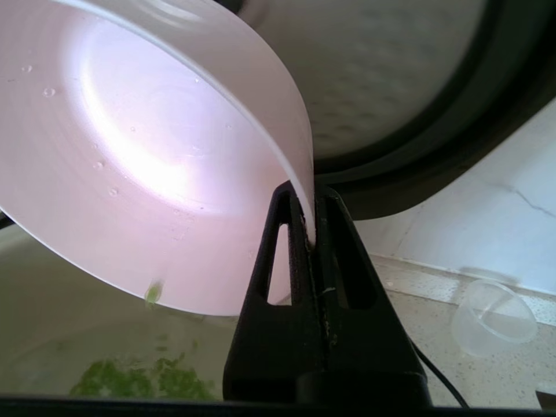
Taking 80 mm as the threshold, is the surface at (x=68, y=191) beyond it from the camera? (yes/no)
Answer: yes
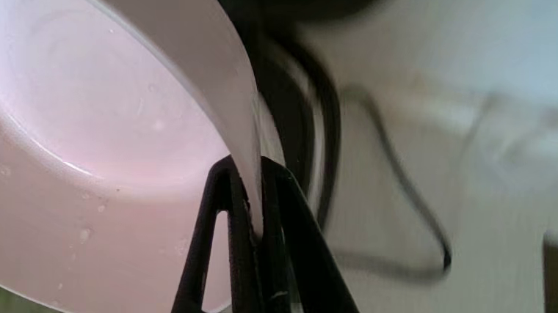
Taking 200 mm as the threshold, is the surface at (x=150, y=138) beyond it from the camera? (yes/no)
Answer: no
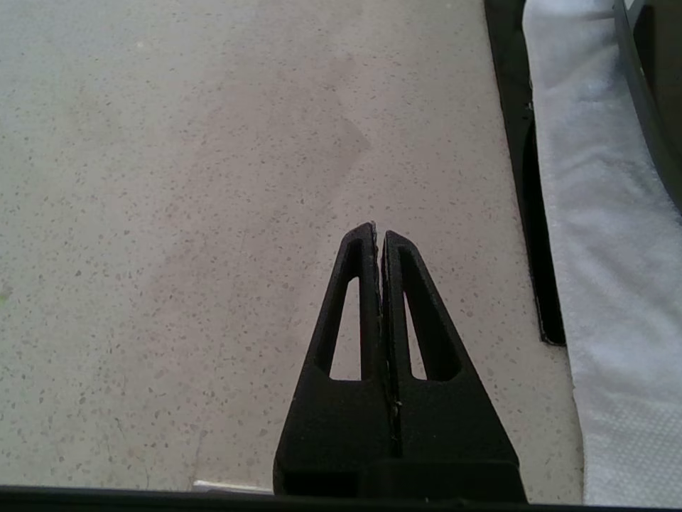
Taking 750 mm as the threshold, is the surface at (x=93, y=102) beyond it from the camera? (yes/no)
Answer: no
